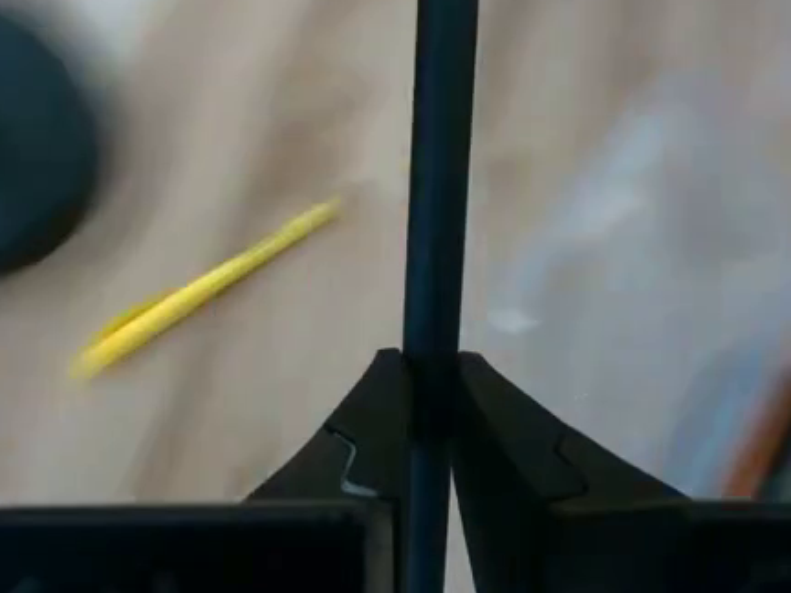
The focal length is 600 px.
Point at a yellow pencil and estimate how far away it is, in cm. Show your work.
Pixel: (156, 315)
Endpoints: (74, 365), (339, 202)
Apparent size = √((339 − 74)² + (365 − 202)²) = 311 px
Actual size ≈ 14.8 cm
Depth = focal length × actual size ÷ apparent size = 600 × 14.8 ÷ 311 = 28.6 cm
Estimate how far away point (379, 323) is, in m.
0.29
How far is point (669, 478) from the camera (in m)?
0.28
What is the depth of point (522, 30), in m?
0.34
